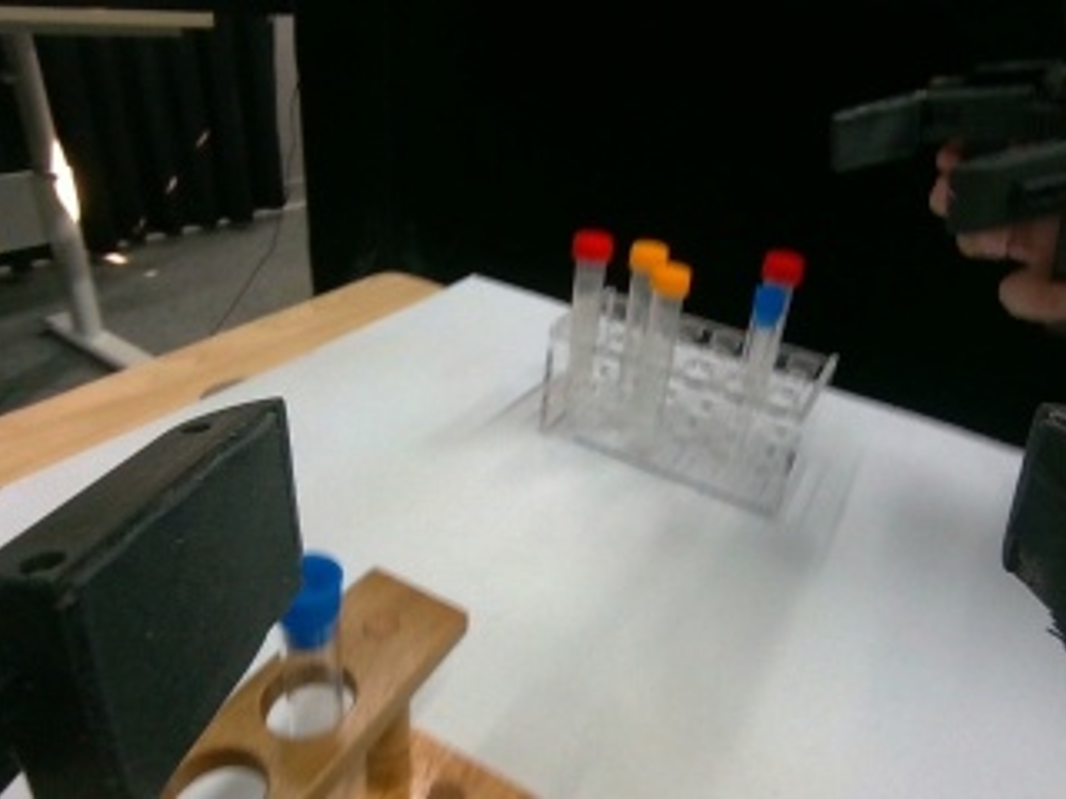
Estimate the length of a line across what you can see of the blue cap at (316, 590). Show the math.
Real span ≈ 2.1 cm
Opposite edges: (301, 646), (327, 556)
Span in pixels = √((327 - 301)² + (646 - 556)²) = 94 px
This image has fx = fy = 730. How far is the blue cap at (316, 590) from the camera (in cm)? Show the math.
Depth = focal length · real span / span in pixels = 730 · 2.1 / 94 = 16.3 cm
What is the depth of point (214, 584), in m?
0.07
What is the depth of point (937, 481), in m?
0.46
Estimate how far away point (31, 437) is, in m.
0.42
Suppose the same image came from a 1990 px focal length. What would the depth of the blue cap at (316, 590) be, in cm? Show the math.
Depth = focal length · real span / span in pixels = 1990 · 2.1 / 94 = 44.5 cm
